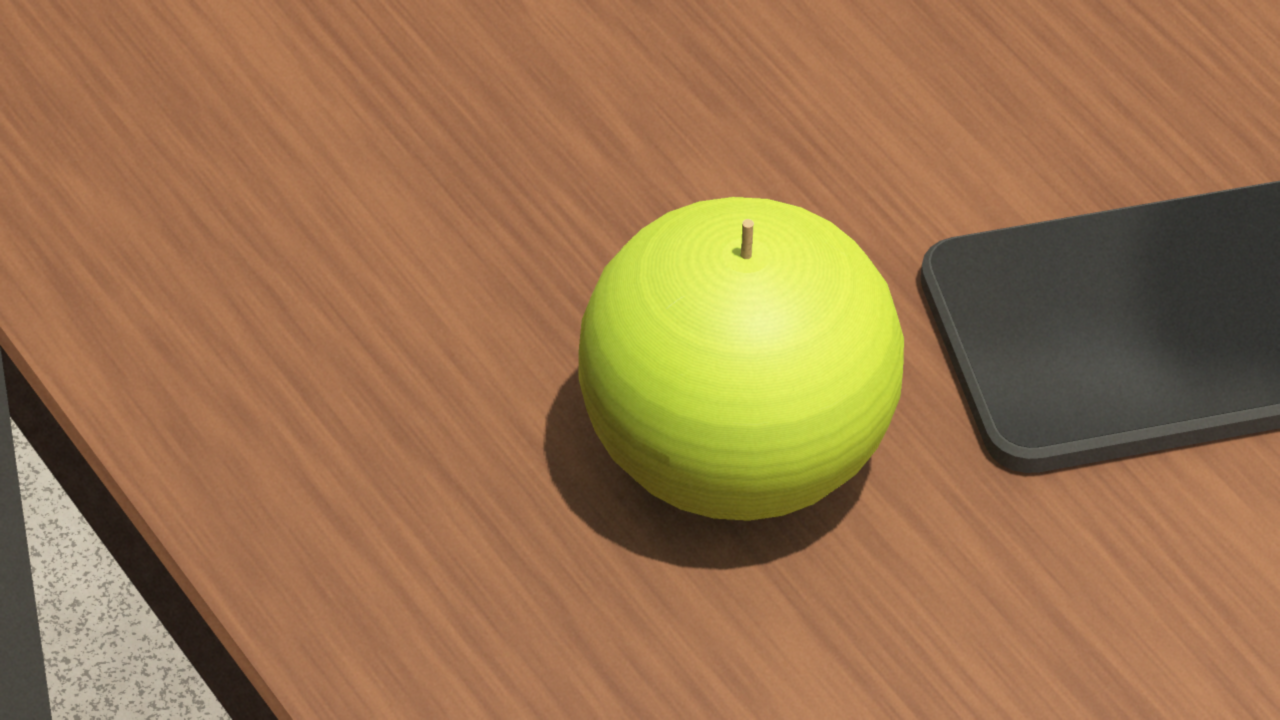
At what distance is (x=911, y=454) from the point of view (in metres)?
0.987

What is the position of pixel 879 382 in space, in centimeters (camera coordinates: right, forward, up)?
(5.2, 94.1, -0.5)

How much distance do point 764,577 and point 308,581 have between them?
10.2 cm

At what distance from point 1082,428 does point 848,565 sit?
2.55 inches

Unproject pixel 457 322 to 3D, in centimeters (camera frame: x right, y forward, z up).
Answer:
(-4.3, 101.2, 0.9)

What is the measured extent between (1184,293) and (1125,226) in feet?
0.081

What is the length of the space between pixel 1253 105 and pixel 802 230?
0.171m

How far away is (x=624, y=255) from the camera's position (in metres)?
0.950

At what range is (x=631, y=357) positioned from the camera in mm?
934

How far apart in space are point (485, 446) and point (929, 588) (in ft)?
0.354

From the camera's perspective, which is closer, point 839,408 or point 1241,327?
point 839,408

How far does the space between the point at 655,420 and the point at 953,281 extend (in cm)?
11.0

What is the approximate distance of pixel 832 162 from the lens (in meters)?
1.049

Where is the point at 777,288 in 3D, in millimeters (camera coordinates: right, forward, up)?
(30, 931, 15)

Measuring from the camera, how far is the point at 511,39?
3.529ft

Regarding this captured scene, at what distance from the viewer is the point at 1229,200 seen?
103.1cm

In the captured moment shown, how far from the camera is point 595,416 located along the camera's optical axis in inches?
37.45

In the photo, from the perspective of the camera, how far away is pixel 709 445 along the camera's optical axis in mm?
931

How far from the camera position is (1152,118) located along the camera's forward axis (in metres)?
1.061
